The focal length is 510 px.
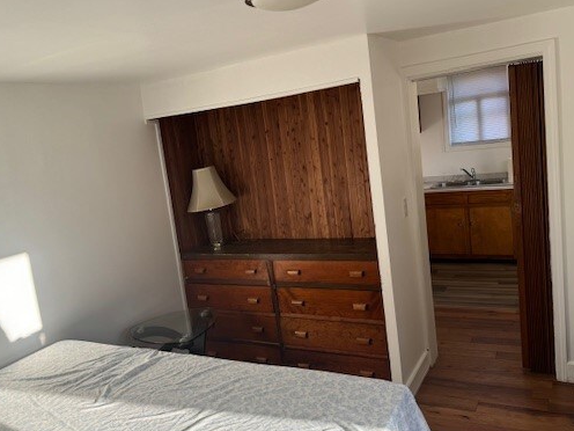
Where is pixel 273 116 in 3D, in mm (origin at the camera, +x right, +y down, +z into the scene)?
(-96, -698, 3624)

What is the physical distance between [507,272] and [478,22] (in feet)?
10.5

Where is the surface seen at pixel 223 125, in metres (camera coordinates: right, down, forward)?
(-0.47, -0.67, 3.81)

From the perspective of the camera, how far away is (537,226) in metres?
3.10

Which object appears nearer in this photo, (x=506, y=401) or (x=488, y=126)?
(x=506, y=401)

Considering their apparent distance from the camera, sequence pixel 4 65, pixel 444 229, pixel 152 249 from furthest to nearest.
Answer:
pixel 444 229, pixel 152 249, pixel 4 65

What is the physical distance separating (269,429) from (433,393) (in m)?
1.77

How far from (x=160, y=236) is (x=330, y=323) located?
1310mm

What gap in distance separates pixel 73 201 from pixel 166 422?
5.13 feet

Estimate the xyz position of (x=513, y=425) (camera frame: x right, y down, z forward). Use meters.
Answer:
(1.19, 1.11, 2.76)

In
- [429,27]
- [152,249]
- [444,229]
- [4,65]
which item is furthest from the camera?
[444,229]

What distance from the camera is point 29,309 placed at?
264 cm

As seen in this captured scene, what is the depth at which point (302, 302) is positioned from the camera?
3.27 meters

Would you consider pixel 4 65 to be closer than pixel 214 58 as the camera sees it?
Yes

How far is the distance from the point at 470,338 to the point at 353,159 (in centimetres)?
165

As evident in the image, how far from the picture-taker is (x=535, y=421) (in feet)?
9.12

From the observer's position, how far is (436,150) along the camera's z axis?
6.17 metres

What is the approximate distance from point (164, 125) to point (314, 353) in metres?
1.87

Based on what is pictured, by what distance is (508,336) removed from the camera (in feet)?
12.6

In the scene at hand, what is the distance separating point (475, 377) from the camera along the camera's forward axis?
332 centimetres

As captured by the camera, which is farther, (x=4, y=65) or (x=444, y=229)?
(x=444, y=229)

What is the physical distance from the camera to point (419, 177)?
3435mm

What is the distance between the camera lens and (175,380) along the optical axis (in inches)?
85.1
